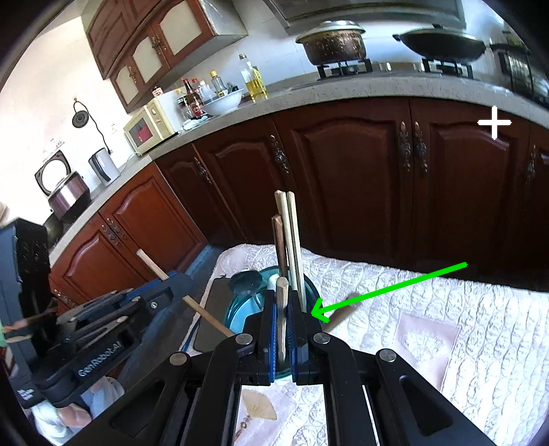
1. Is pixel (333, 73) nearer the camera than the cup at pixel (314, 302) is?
no
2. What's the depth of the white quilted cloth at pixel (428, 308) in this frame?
I'd say 23.3cm.
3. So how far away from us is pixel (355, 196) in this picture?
Its depth is about 68.1cm.
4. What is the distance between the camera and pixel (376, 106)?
I'd estimate 42.4cm.
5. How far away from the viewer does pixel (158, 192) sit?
Roughly 106.3cm from the viewpoint.
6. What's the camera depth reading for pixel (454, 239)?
About 57.0cm.
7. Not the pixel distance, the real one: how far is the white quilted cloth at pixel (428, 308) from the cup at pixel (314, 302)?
That's roughly 17.7cm.
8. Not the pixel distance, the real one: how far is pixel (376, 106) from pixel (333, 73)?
33.8cm or so.
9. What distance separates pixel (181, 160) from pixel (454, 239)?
Straight line: 123.4cm.
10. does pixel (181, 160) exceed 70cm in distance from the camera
yes
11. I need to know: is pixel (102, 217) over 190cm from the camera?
no
